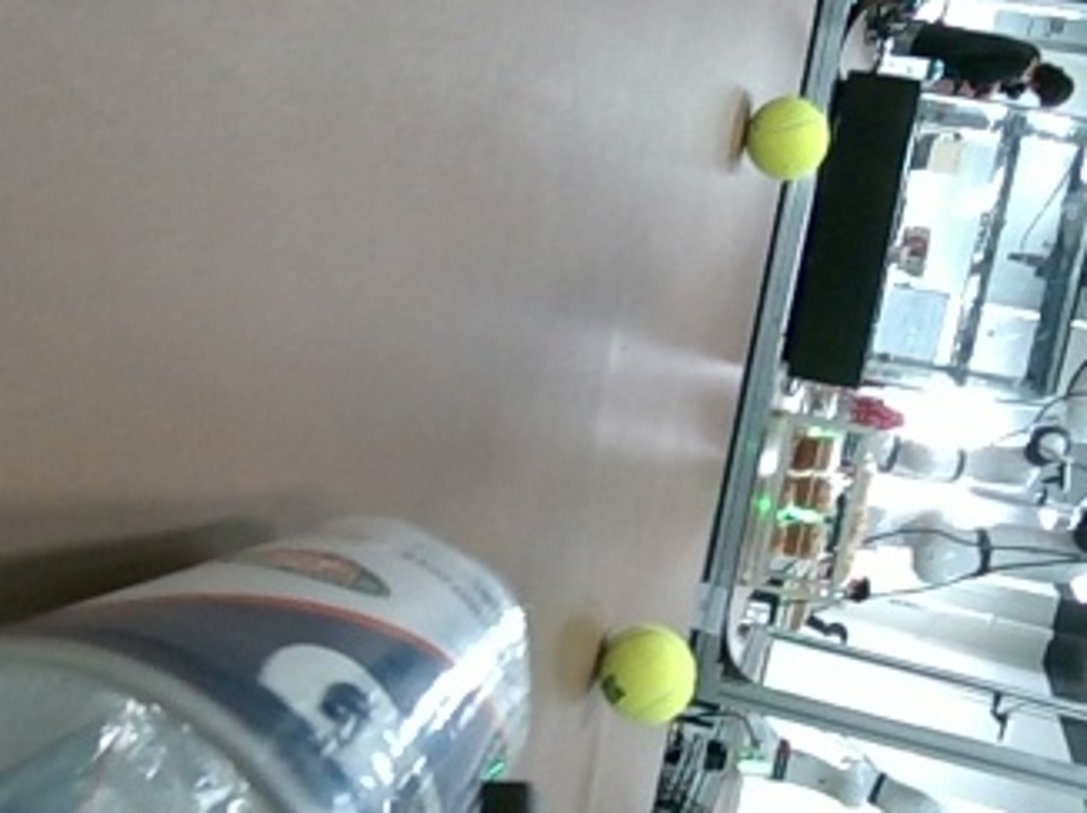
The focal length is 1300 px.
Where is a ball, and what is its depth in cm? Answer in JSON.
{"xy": [645, 674], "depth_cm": 88.1}
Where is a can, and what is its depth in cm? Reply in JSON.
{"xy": [275, 718], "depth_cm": 15.5}
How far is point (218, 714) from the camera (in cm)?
15.0
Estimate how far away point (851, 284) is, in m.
2.02
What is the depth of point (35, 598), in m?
0.23
